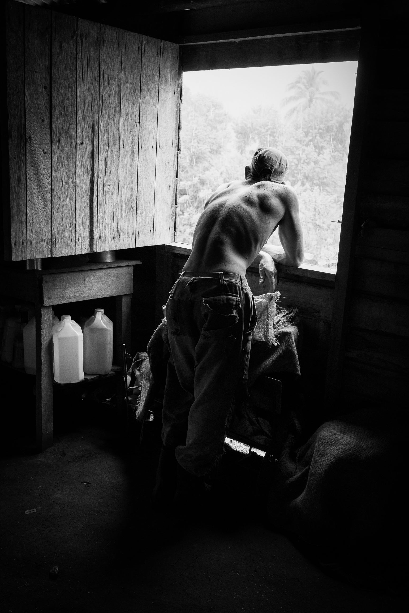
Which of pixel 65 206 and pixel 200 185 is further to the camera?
pixel 200 185

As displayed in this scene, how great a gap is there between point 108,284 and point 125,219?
525 millimetres

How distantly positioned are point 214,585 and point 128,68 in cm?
328

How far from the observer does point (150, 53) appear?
3.91m

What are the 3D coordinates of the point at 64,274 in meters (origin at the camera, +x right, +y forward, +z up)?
(-0.99, 3.85, 0.23)

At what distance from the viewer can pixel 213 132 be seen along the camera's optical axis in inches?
165

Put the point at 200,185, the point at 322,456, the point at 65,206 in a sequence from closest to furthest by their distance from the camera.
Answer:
the point at 322,456, the point at 65,206, the point at 200,185

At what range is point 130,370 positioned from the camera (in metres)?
4.37

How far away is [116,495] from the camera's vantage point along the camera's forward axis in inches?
137

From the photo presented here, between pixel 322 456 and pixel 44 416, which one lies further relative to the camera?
pixel 44 416

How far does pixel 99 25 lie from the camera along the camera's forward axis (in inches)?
139

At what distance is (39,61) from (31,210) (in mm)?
898

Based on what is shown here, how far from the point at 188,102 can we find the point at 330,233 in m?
1.61

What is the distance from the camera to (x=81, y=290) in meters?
3.99

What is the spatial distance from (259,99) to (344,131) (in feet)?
2.37

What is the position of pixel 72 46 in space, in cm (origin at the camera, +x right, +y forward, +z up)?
(-84, 343, 164)

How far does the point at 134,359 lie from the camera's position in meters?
4.46

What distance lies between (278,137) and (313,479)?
89.4 inches

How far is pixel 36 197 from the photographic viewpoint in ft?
11.3

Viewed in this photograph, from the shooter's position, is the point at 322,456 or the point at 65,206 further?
the point at 65,206

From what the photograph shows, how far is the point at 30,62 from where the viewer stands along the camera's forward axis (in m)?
3.25

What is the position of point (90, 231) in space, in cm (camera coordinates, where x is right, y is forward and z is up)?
(-80, 381, 52)

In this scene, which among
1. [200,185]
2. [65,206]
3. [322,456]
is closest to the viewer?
[322,456]
